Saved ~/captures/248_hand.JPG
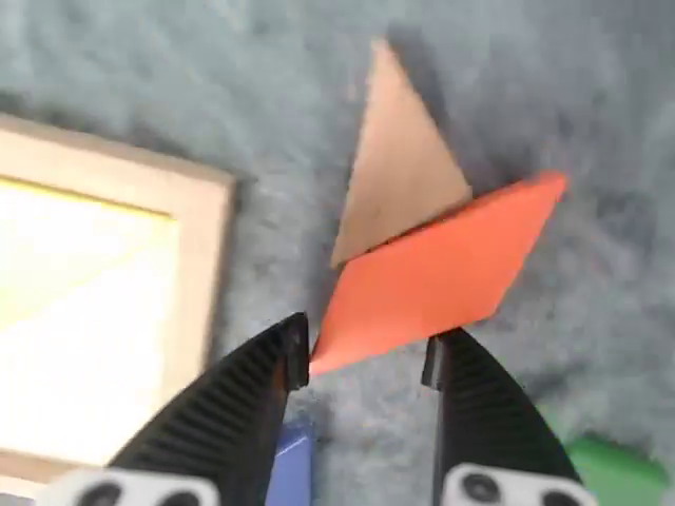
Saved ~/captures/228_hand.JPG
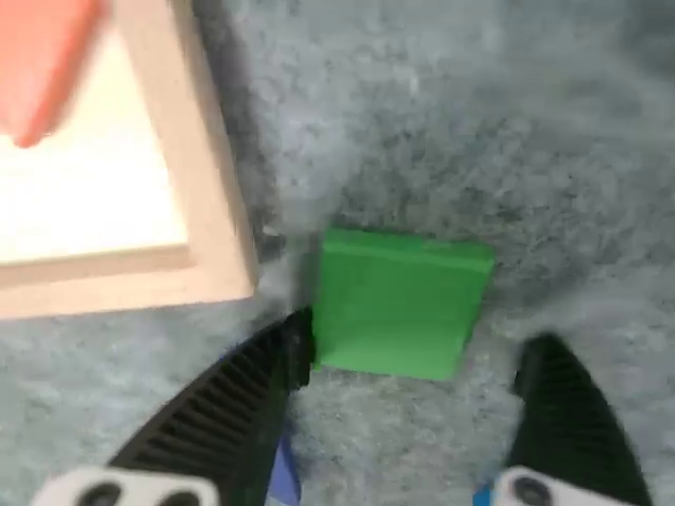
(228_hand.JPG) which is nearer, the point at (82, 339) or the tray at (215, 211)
It's the tray at (215, 211).
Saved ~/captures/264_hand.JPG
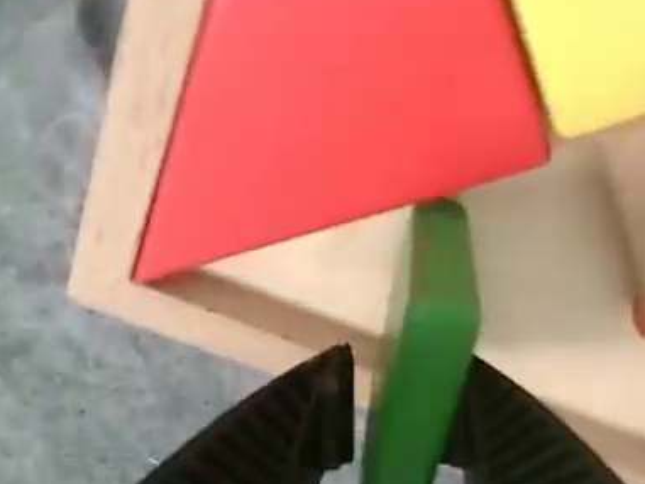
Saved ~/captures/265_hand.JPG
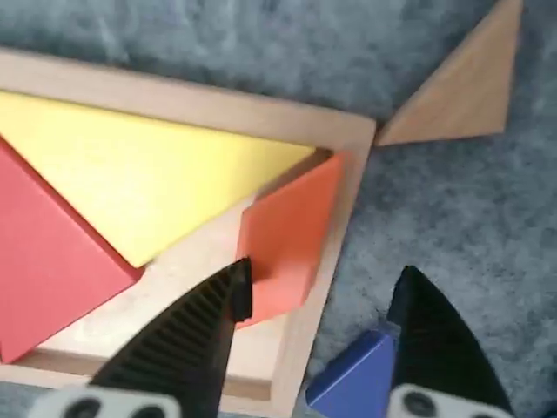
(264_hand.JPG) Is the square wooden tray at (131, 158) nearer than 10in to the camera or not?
Yes.
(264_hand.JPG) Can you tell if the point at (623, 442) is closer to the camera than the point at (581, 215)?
No.
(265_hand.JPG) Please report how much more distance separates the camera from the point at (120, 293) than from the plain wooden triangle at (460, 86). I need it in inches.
1.2in behind.
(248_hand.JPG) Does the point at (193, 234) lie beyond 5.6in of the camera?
No.
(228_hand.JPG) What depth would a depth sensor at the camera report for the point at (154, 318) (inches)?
Approximately 4.7in.
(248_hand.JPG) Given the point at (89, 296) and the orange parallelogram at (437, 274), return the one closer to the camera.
It's the orange parallelogram at (437, 274).
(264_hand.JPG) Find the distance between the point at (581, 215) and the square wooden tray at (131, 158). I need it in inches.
2.7in
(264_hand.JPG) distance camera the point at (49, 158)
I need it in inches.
That's 5.1in.
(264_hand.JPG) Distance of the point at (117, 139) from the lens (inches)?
4.5in.
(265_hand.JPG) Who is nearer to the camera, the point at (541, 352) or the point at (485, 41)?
The point at (485, 41) is nearer the lens.
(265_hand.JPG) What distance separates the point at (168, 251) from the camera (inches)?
Its depth is about 5.2in.
